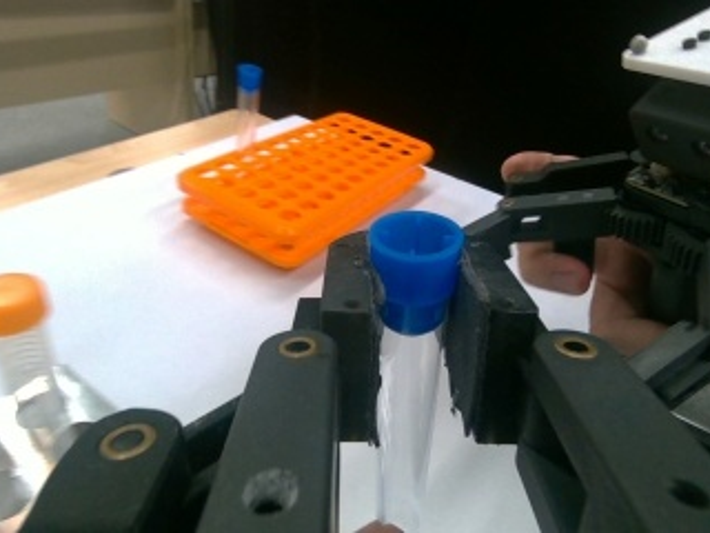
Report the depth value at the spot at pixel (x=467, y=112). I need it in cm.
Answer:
Around 110.2 cm
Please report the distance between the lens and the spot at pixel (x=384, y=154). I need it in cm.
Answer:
Around 47.8 cm
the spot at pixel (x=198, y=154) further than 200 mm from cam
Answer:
Yes
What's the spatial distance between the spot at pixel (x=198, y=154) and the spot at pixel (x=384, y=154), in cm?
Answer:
Around 20.8 cm
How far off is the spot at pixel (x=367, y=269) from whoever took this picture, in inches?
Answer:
Around 3.7 in
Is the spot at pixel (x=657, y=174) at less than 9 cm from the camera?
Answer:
No
